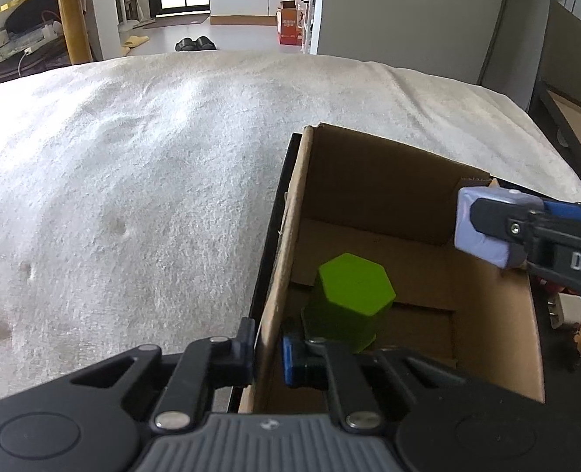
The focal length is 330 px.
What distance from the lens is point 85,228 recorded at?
259 millimetres

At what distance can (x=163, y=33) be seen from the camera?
2.06 metres

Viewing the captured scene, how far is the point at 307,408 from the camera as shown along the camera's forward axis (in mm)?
173

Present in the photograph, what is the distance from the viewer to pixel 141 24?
2.25 metres

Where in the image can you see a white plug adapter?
[570,310]

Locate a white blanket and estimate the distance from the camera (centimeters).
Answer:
[106, 183], 30.1 centimeters

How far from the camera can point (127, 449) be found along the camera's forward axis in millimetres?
45

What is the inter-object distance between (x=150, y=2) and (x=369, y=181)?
3301mm

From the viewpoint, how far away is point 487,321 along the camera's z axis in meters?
0.18

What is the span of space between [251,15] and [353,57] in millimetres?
1325

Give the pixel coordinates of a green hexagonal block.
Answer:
(349, 301)

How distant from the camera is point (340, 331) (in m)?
0.18

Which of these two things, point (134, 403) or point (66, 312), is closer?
point (134, 403)

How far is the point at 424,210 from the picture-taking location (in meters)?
0.24

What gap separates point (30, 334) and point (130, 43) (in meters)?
2.37

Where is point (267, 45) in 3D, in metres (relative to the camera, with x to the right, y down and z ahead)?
(-0.126, -1.238, 1.848)

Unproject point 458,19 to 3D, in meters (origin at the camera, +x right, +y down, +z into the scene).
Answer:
(0.827, -1.040, 1.148)

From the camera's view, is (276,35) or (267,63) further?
(276,35)

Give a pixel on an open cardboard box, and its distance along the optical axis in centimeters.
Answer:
[495, 319], 17.5 centimeters

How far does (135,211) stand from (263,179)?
12.8 cm

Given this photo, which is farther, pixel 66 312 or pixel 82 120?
pixel 82 120
